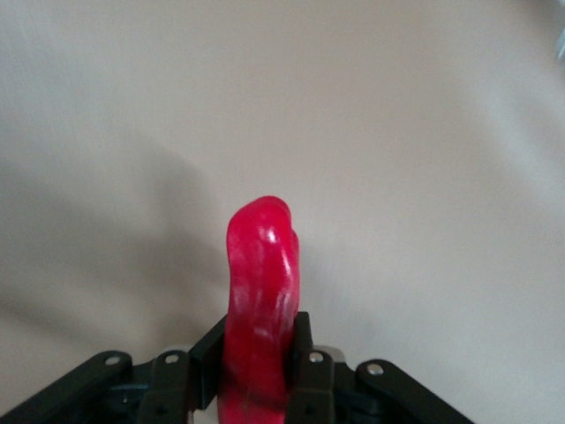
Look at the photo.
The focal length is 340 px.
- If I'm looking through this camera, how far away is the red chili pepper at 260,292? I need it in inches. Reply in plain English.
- Around 4.5 inches.
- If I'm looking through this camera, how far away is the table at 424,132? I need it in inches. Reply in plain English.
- Around 9.3 inches.
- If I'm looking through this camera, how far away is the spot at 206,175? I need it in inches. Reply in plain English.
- Around 7.7 inches.
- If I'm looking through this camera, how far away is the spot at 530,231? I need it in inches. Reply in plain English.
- Around 10.8 inches.
